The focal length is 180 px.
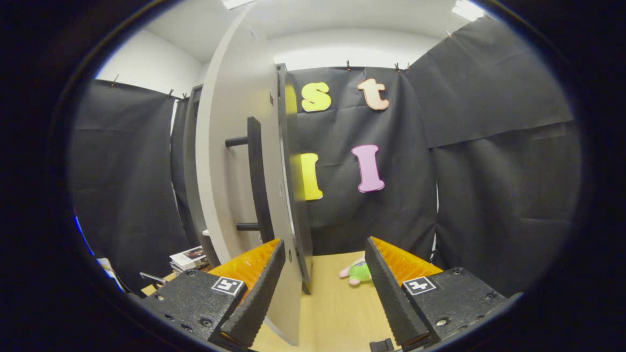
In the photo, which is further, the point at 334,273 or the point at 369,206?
the point at 369,206

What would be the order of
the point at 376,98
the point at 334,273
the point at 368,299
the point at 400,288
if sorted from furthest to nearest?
the point at 376,98
the point at 334,273
the point at 368,299
the point at 400,288

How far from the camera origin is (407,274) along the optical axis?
83 millimetres

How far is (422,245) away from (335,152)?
0.951 meters

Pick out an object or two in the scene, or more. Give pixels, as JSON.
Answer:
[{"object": "cabinet door", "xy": [231, 154]}]

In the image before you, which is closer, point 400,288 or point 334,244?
point 400,288

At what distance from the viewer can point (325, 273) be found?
73.6 cm

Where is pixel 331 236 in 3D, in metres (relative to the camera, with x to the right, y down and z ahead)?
(0.109, 0.433, 1.014)

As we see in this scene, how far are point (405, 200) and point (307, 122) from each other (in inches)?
32.86

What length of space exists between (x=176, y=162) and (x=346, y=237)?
140.0 centimetres

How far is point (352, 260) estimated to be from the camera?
2.729 feet

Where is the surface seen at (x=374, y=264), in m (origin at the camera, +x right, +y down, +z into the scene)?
(0.047, 0.080, 0.114)

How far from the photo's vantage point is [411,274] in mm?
81

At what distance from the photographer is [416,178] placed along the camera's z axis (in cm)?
92.7

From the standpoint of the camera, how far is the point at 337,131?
1.018m

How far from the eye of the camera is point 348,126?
1006mm

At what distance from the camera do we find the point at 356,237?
3.276 feet

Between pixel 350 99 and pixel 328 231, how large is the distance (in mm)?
981
